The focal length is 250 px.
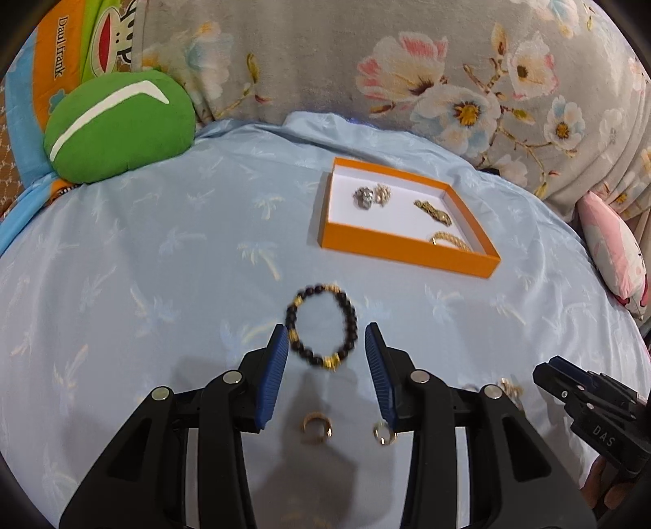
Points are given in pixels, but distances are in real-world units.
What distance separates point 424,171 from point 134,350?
1.620 feet

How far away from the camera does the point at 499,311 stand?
8.53 inches

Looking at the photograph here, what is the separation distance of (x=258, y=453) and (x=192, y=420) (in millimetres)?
67

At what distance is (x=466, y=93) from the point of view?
380mm

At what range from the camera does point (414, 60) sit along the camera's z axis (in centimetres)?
35.2

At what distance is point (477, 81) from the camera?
1.144ft

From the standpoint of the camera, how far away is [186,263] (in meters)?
0.20

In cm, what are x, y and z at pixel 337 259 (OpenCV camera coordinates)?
(1.1, -0.5, 23.6)

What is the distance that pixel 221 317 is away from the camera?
166 mm

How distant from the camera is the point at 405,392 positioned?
7.2 centimetres

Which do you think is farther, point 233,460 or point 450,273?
point 450,273

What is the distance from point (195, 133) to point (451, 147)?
0.60 m

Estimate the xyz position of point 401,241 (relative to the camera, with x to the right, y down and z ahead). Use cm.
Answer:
(7.3, -2.2, 23.1)

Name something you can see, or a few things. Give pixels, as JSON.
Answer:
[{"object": "orange cartoon-monkey cushion", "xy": [61, 45]}]

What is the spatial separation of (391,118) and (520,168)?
0.39m

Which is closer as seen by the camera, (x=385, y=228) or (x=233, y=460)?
(x=233, y=460)

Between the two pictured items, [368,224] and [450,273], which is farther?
[368,224]

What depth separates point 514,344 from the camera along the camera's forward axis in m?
0.18
